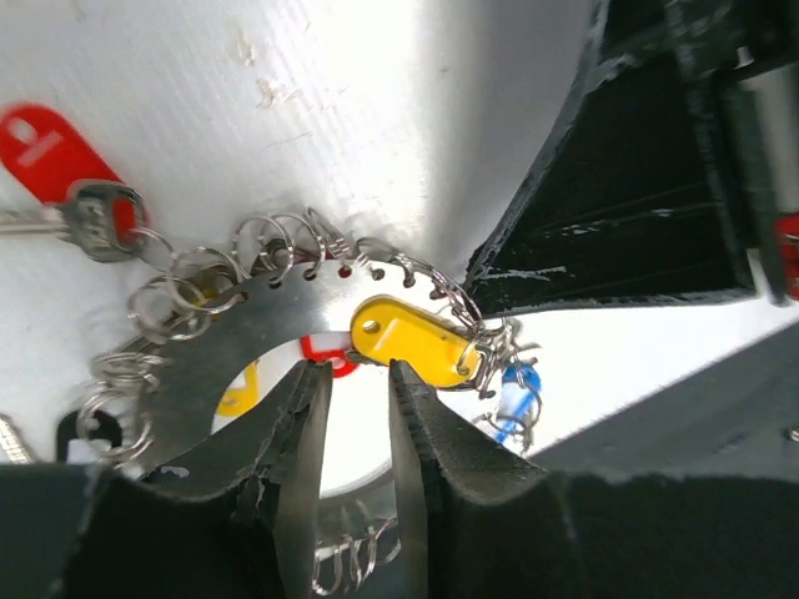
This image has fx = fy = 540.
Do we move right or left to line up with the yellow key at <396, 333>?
Hmm, right.

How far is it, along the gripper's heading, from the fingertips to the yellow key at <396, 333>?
0.030 m from the fingertips.

